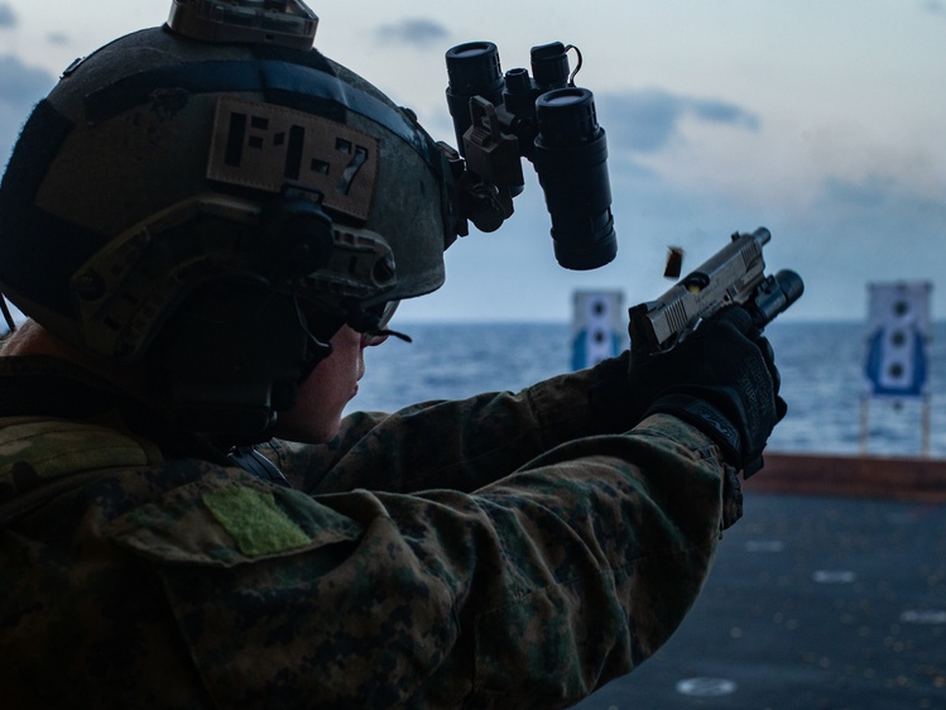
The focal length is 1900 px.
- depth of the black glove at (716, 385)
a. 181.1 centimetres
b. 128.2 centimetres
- b.
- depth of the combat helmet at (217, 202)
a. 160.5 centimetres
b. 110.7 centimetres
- b.
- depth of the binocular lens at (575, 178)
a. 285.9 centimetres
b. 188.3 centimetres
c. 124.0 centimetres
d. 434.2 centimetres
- c.
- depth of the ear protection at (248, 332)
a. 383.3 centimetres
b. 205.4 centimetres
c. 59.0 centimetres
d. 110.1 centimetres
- d.
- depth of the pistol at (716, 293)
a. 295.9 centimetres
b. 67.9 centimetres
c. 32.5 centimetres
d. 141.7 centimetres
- d.
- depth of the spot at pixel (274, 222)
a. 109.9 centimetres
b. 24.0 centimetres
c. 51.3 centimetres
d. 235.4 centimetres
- a.
